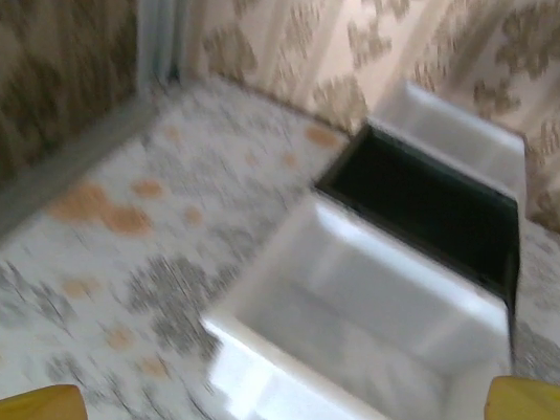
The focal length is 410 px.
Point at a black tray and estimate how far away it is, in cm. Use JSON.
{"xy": [430, 204], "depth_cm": 30.7}
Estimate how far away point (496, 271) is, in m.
0.27
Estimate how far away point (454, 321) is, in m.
0.26
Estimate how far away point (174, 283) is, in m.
0.29
